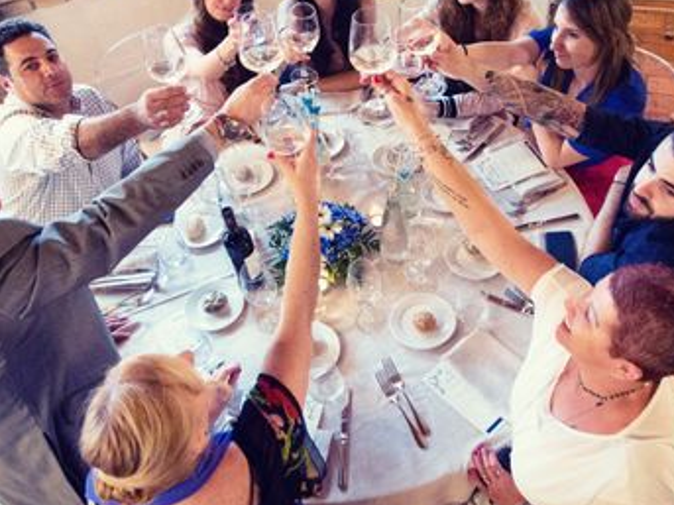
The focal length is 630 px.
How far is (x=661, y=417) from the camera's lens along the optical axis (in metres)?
1.30

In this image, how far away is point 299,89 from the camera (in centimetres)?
223

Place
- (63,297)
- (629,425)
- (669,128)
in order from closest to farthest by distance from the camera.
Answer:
(629,425) < (63,297) < (669,128)

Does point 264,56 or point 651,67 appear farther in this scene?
point 651,67

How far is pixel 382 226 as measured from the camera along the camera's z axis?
185cm

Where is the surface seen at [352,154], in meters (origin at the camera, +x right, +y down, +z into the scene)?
(0.06, -0.37, 2.30)

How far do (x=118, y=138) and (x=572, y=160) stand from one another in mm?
1603

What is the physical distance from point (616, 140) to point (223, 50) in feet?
5.29

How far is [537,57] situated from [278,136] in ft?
4.97

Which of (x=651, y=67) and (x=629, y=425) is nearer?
(x=629, y=425)

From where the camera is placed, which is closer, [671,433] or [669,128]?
[671,433]

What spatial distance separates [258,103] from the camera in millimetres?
1752

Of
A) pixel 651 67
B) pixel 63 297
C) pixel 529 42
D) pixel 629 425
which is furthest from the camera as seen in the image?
pixel 651 67

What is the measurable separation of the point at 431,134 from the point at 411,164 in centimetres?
19

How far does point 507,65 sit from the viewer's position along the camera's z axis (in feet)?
8.69

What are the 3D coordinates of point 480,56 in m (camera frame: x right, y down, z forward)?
(0.62, -0.85, 2.62)

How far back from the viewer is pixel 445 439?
1.53 m

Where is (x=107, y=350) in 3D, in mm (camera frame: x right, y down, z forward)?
(-619, 259, 1727)

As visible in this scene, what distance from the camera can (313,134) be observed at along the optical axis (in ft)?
5.39

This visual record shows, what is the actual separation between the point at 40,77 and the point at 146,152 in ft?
1.59

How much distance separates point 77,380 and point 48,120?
1021 millimetres

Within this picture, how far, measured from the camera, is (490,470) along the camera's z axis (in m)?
1.52

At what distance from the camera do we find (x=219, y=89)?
2843 mm
